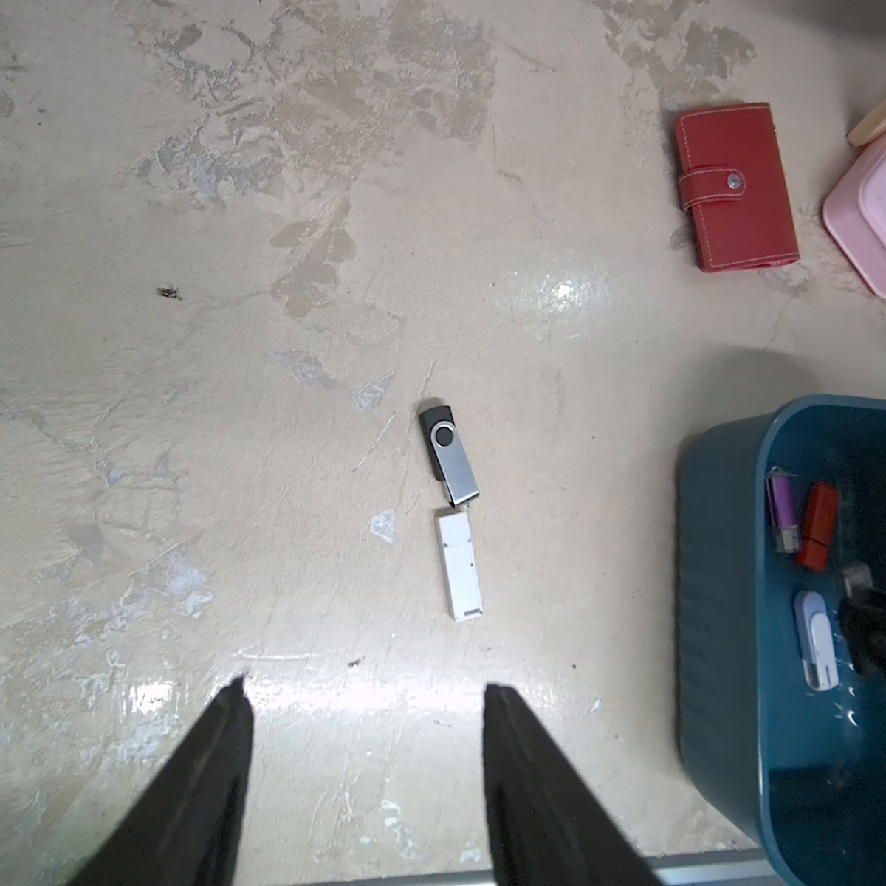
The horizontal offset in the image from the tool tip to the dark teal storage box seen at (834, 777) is 30.3 cm right.
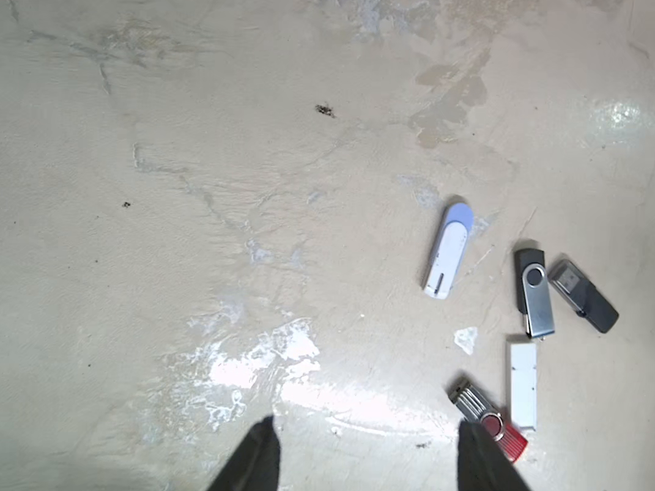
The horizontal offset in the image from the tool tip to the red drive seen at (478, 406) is 6.5 cm right.
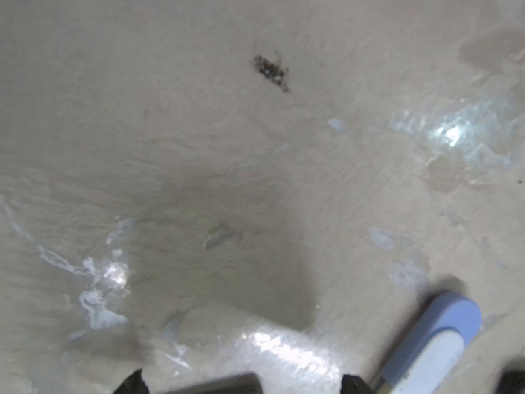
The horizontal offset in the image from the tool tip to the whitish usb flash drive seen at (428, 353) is 6.7 cm right.
